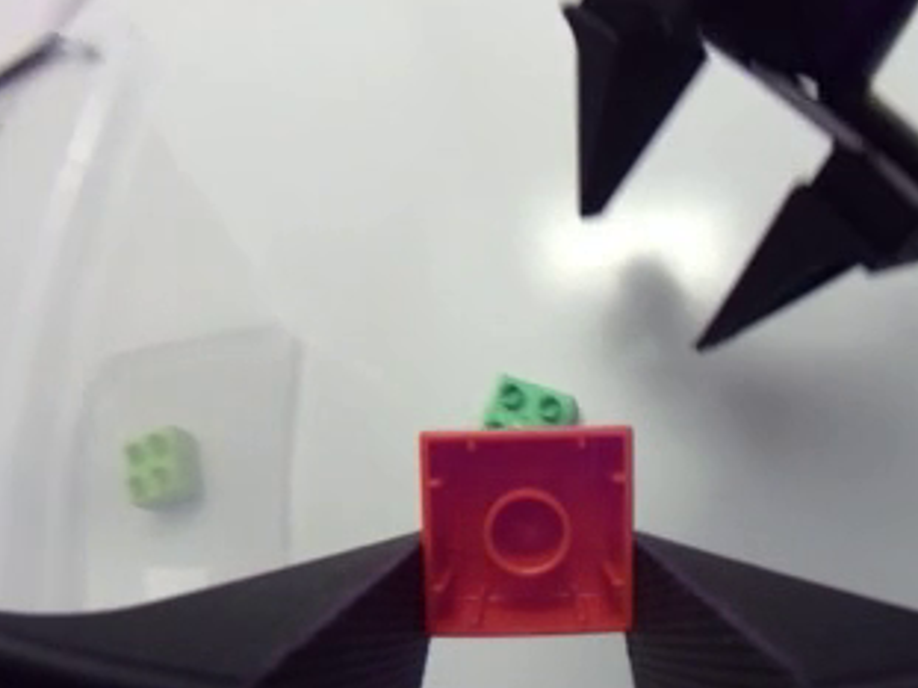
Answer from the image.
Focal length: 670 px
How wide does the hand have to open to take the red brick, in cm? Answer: 3.3cm
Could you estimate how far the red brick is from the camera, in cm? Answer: 10.3cm
